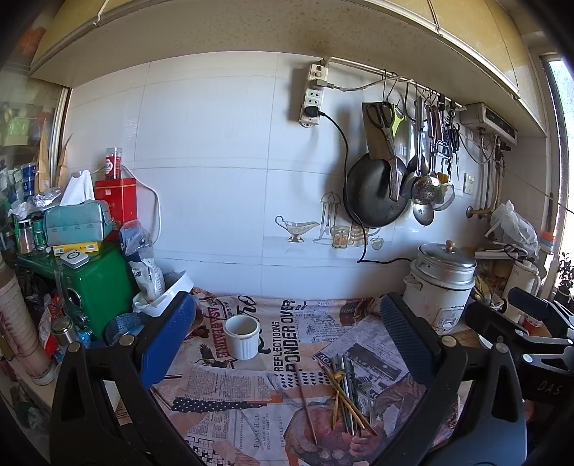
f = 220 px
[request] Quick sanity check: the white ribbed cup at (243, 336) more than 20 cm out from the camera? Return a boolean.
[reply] true
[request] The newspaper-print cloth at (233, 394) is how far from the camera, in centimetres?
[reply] 38 cm
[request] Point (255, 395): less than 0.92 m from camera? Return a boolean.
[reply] true
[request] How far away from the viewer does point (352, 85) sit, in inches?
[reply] 22 in
